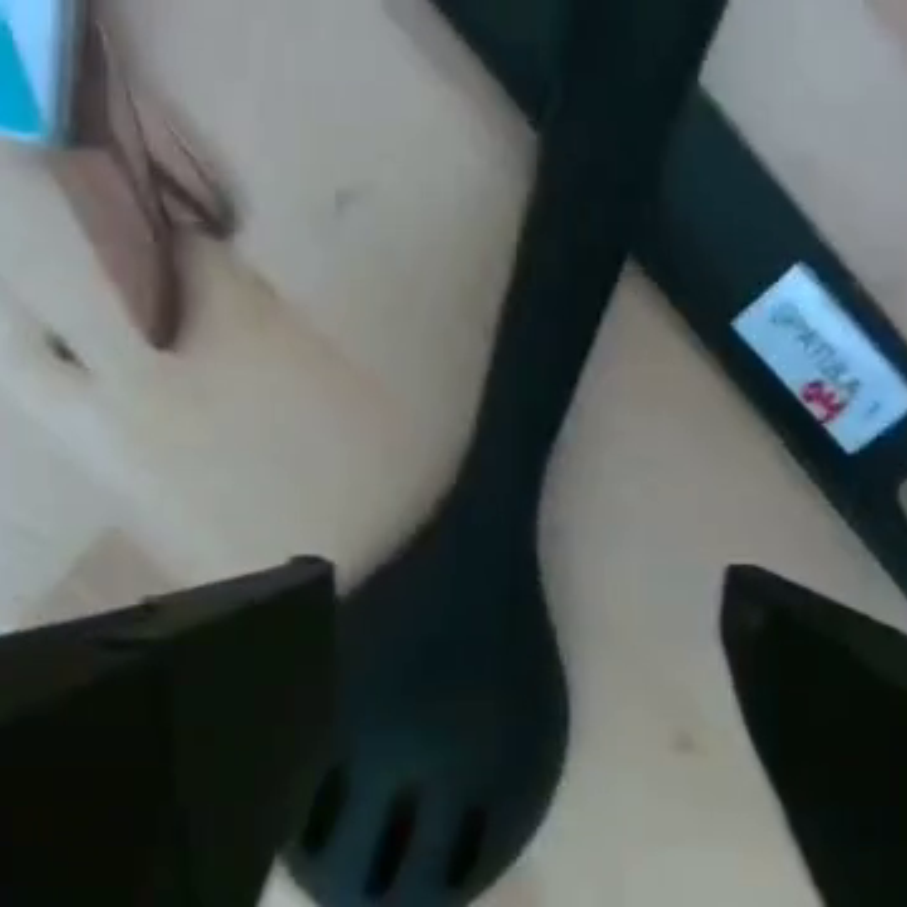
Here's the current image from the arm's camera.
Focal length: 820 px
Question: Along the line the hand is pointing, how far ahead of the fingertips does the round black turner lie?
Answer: 1.6 cm.

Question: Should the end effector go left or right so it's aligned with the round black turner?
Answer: Left.

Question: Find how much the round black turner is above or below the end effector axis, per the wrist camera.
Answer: Down 4.7 cm.

